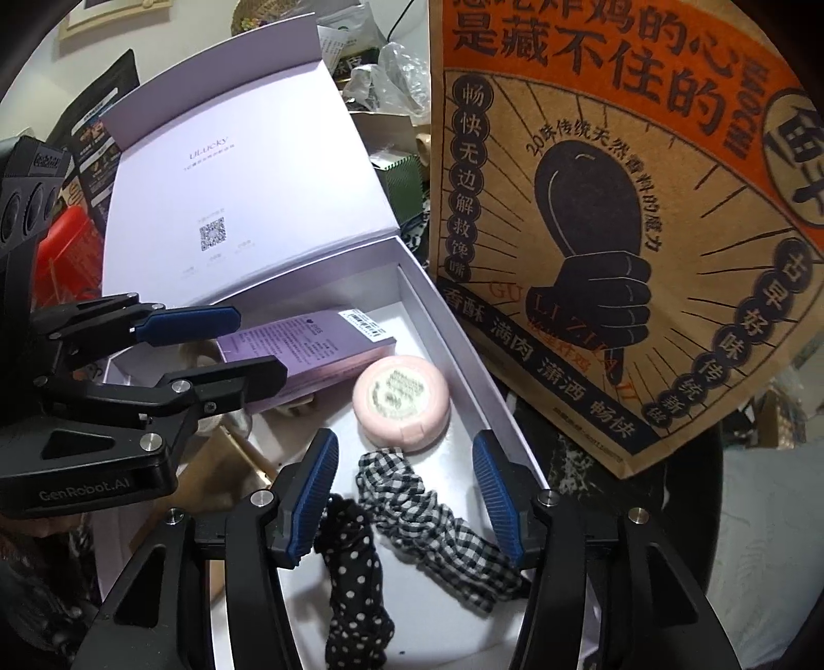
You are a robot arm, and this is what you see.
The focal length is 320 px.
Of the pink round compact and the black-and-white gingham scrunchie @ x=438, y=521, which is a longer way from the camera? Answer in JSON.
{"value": "pink round compact"}

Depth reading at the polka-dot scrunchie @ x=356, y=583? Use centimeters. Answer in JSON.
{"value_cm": 10.3}

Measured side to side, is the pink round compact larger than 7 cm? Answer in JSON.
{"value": false}

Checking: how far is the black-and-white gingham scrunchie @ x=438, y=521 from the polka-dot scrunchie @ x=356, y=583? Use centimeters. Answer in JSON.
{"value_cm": 4.4}

